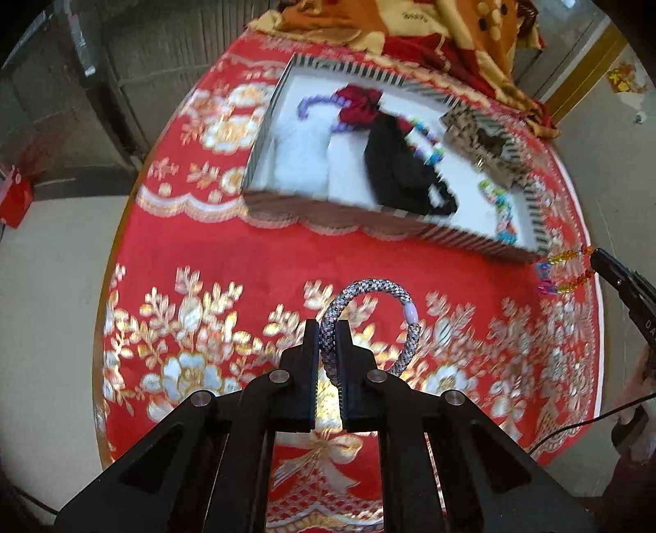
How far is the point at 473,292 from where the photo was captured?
21.4 cm

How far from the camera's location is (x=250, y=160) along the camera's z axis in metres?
0.173

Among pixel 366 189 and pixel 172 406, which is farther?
pixel 366 189

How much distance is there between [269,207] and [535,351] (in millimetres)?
328

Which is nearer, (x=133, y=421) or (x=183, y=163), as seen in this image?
(x=133, y=421)

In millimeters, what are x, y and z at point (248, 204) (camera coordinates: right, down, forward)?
(-59, -50, 187)

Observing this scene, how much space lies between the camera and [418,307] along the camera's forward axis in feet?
0.655

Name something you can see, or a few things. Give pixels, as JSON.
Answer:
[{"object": "grey-speckled braided bracelet", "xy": [371, 323]}]

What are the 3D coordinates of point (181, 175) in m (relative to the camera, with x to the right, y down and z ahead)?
(-0.132, -0.085, 0.195)

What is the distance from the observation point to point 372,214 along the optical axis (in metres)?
0.183

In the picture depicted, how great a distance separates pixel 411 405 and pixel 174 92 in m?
1.078

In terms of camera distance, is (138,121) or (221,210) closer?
(221,210)

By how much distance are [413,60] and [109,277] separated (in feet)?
1.817

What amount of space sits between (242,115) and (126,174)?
129.0 centimetres

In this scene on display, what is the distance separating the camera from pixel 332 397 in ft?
0.553

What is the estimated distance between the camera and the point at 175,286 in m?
0.171

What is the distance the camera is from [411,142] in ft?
0.837

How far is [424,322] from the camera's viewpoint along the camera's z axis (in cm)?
19.7
